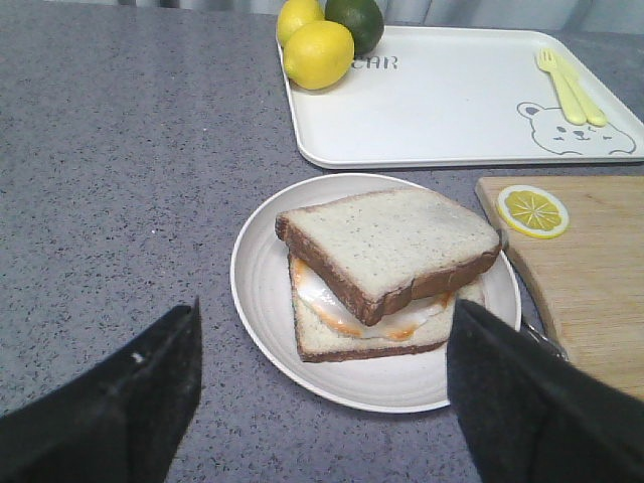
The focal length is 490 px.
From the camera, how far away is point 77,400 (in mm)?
71

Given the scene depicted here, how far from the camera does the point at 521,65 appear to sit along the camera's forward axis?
62.2 centimetres

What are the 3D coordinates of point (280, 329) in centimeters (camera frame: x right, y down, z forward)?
(-2.8, 7.2, 32.4)

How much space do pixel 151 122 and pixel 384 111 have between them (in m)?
0.234

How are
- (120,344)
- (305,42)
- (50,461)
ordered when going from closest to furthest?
(50,461), (120,344), (305,42)

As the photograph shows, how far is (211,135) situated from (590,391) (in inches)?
16.91

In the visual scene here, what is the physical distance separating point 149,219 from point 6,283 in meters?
0.102

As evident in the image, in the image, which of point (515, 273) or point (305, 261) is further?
point (515, 273)

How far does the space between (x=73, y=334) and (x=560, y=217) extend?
37.3 centimetres

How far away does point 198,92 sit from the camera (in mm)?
510

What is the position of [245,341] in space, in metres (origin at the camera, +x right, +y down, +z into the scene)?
(-0.051, 0.080, 0.322)

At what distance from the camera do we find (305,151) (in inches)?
17.38

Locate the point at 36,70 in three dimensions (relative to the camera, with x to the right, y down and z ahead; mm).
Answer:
(-291, -150, 506)

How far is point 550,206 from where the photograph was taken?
416 mm

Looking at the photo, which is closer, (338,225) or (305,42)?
(338,225)

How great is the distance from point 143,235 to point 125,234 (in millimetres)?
13

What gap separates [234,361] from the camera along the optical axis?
0.311 meters

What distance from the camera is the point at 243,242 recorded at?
345 millimetres

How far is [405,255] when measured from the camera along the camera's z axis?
1.022ft

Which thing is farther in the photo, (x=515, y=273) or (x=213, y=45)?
(x=213, y=45)

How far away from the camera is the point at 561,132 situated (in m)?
0.528

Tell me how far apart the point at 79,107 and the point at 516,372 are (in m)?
0.488

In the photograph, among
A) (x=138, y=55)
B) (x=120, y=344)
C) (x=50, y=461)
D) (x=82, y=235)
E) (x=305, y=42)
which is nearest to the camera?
(x=50, y=461)
